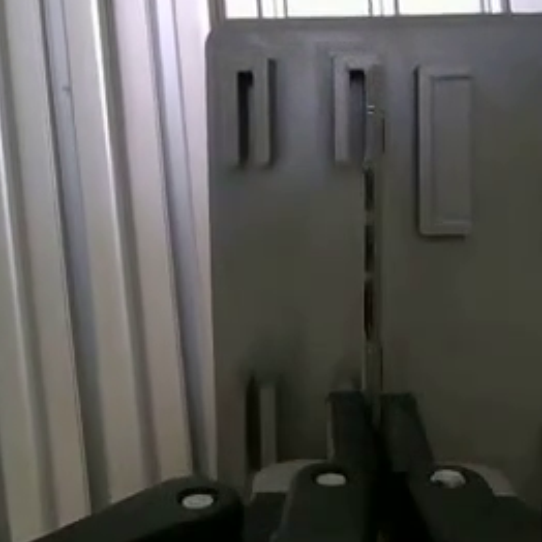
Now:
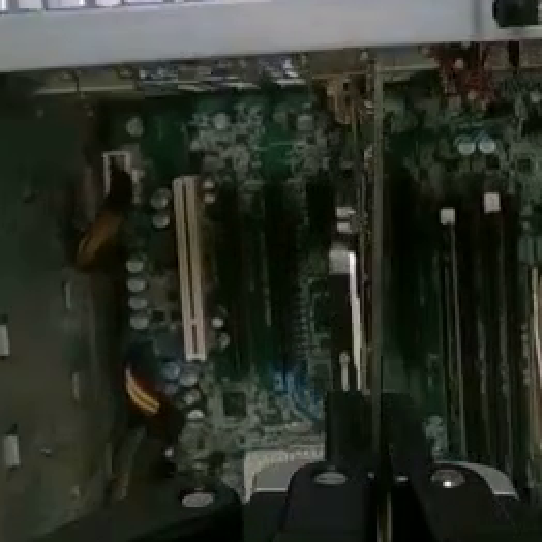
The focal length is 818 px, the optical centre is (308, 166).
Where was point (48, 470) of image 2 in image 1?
out of view
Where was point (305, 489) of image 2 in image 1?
on the gripper
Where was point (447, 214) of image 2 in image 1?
out of view
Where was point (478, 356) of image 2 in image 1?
out of view
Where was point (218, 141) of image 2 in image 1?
out of view
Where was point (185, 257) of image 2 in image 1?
out of view
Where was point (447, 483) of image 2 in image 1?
on the gripper
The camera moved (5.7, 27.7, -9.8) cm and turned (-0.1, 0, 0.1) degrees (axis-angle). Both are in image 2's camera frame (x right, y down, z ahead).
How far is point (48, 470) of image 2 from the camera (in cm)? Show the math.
Same point in image 1: out of view, so can't triangulate
Depth ≈ 30.4 cm
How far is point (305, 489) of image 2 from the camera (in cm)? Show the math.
Same point in image 1: it moves with the camera, so can't triangulate
Depth ≈ 10.6 cm
